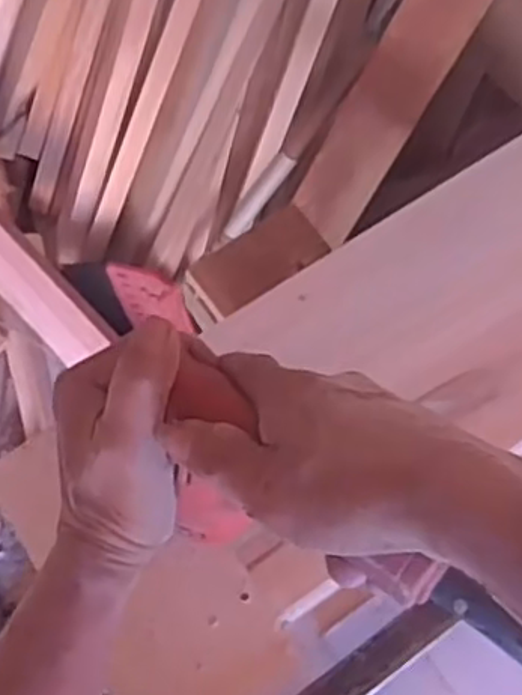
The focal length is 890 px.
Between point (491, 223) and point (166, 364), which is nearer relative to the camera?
point (166, 364)

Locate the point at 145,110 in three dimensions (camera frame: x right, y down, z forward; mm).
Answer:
(-150, -304, 1161)

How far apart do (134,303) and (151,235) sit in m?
0.097

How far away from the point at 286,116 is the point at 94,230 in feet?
1.193

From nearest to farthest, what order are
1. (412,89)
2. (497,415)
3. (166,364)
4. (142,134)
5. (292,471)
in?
(292,471), (166,364), (497,415), (412,89), (142,134)

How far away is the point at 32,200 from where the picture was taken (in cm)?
137.7

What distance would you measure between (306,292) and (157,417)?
30.3 cm

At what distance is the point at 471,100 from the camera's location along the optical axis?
1.161 metres

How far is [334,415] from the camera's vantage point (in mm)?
346

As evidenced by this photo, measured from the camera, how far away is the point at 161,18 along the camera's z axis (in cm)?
108.2

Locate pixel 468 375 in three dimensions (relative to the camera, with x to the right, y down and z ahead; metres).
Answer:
(0.153, 0.021, 0.658)

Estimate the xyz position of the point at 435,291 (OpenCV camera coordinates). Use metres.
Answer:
(0.132, -0.042, 0.676)

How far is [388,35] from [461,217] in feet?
1.045

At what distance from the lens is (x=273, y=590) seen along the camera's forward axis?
594mm

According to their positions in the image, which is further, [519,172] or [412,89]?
[412,89]

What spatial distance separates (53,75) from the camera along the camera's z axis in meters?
1.238

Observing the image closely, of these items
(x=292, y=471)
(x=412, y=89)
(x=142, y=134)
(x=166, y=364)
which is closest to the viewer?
(x=292, y=471)

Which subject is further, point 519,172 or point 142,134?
point 142,134

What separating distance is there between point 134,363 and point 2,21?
38.16 inches

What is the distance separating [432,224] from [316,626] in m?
0.311

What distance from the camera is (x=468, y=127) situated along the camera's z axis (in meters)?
1.184

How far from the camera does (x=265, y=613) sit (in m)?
0.588

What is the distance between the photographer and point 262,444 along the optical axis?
1.200 feet
